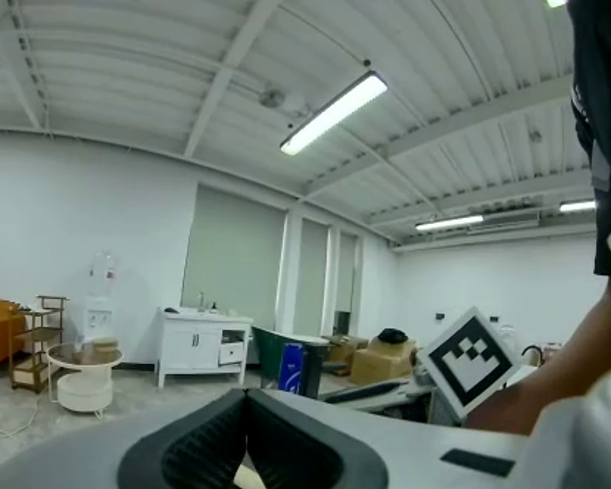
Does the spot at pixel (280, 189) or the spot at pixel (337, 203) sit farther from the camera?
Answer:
the spot at pixel (337, 203)
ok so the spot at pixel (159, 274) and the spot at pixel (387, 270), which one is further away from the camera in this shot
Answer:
the spot at pixel (387, 270)
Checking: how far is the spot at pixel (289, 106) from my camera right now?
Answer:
6.0 feet
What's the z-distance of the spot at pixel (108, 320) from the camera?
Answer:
4.9 feet
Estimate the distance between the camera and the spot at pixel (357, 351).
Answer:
10.0 feet
